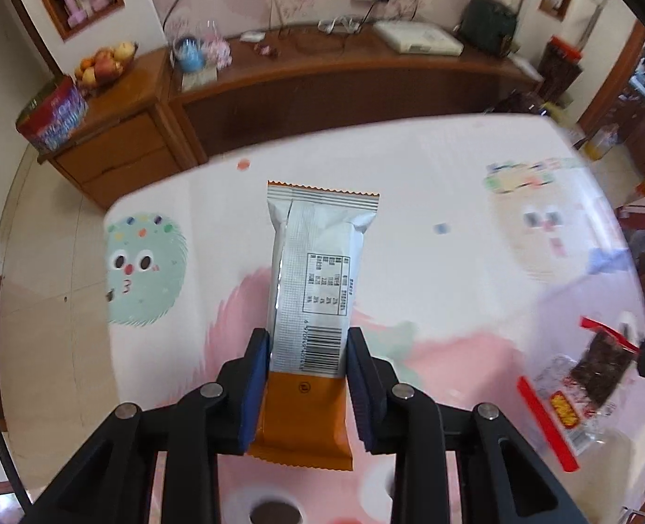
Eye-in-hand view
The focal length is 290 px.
Of the pair pixel (476, 107) and pixel (373, 41), the one farther out is pixel (476, 107).
The camera depth at pixel (494, 326) is twenty-two centimetres.
Pixel (451, 68) sits ninety centimetres from the camera.
Measured from the camera, the closer of pixel (513, 223) and pixel (289, 42) is pixel (513, 223).
The distance from the camera to pixel (148, 310) is twenty-two centimetres.
Between pixel (373, 41) and pixel (148, 310), the distance is one hundred twenty-one centimetres.
